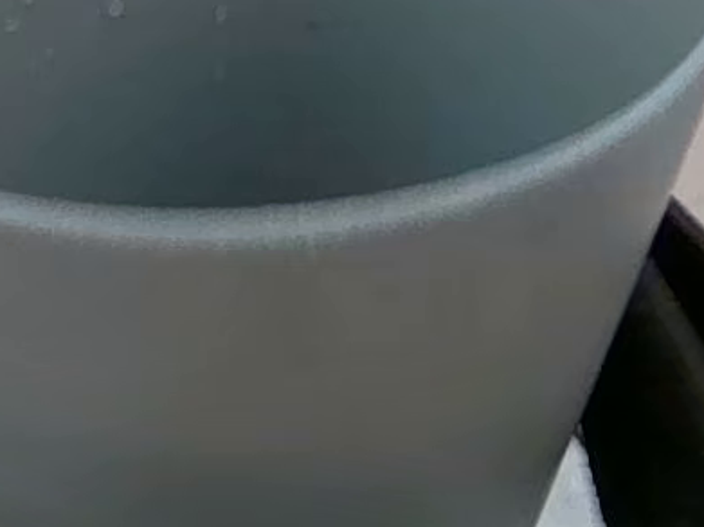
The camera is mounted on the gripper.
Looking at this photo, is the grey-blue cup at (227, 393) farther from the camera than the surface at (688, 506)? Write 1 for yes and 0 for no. 0
